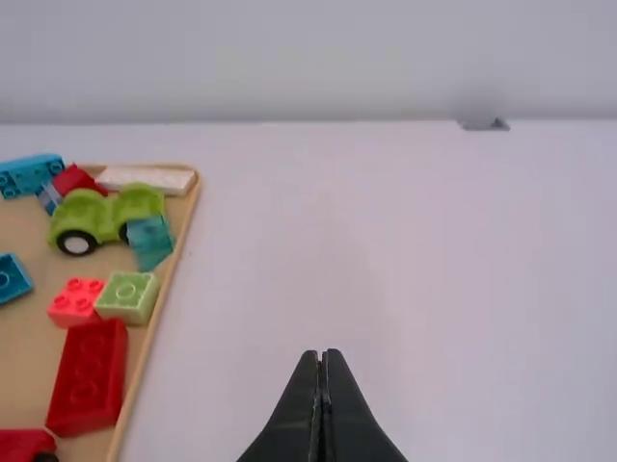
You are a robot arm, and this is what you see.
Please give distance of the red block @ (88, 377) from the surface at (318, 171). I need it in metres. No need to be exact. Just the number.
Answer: 0.29
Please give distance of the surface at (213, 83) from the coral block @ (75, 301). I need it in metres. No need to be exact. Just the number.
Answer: 0.35
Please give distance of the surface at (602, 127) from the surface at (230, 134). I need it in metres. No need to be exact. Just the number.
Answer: 0.51
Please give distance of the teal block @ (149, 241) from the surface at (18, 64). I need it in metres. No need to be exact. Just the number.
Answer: 0.37
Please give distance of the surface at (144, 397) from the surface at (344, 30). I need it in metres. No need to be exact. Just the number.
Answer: 0.45
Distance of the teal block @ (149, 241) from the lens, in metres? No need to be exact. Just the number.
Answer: 0.31
